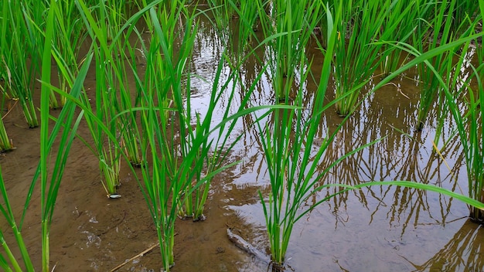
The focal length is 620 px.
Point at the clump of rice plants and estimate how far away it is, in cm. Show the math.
Pixel: (293, 158)
Edges: (272, 260), (328, 8)
Span in pixels = sqrt((328 - 272)^2 + (260 - 8)^2) = 258 px
True span: about 45.0 cm
Depth = focal length * true span / span in pixels = 620 * 45.0 / 258 = 108.1 cm
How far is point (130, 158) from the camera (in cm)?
138.0
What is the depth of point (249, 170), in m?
1.358
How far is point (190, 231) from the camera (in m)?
1.167
